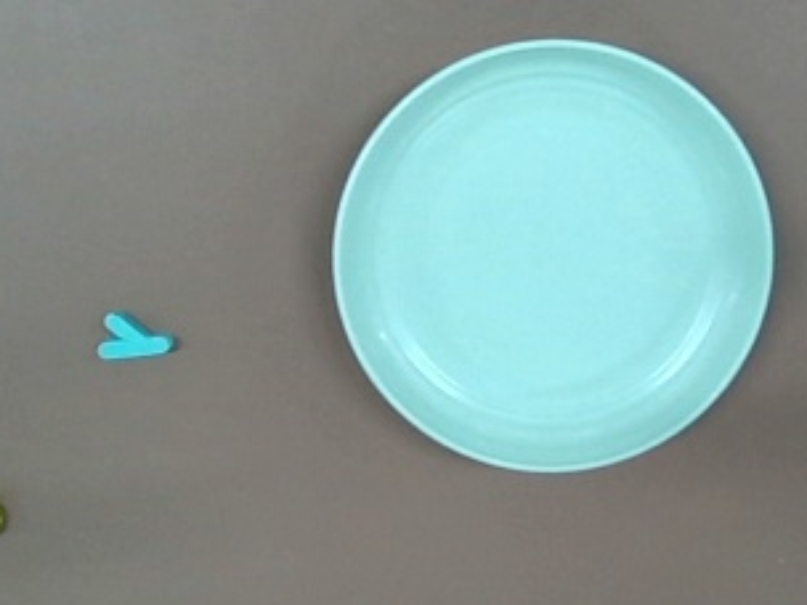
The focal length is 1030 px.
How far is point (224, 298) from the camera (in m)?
0.495
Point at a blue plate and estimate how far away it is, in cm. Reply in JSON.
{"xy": [553, 245], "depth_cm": 48.3}
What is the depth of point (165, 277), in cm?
49.3
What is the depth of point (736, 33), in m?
0.462
